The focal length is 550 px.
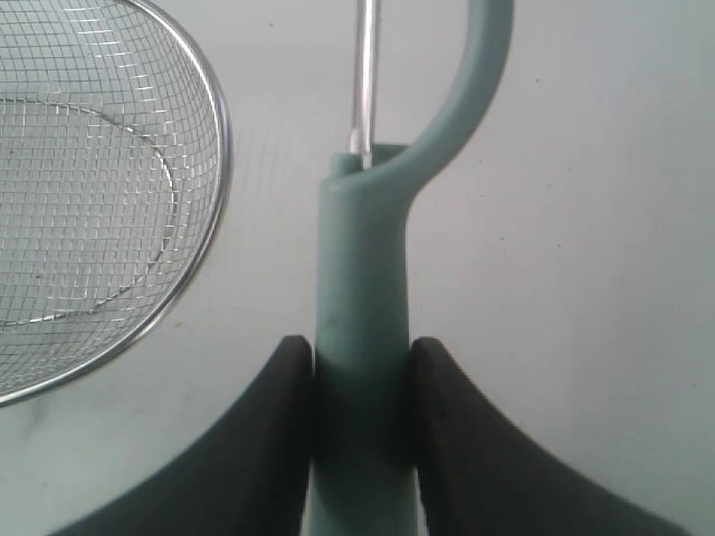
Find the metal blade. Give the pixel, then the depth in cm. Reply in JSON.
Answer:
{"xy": [363, 68], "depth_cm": 31.0}

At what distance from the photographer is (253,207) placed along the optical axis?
0.29m

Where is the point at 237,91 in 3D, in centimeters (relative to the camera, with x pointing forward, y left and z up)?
(31.4, 6.8, 8.6)

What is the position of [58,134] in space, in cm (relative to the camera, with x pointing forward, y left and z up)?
(31.2, 16.7, 6.1)

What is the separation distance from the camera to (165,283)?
28.3 cm

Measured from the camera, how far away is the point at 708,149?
0.28 meters

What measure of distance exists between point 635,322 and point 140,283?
0.800 feet

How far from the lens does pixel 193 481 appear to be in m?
0.07

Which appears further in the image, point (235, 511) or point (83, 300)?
point (83, 300)

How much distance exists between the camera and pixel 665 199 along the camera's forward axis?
0.28 m

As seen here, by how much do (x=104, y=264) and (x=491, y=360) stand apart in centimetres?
20.2

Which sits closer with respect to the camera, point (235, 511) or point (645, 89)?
point (235, 511)

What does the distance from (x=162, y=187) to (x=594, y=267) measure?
22.6 cm

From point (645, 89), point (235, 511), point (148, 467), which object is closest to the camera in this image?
point (235, 511)

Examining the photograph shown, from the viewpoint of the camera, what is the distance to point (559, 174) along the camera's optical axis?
0.930 ft

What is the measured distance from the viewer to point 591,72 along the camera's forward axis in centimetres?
29.7

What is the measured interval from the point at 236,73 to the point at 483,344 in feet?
0.66

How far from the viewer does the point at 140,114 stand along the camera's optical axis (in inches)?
12.18
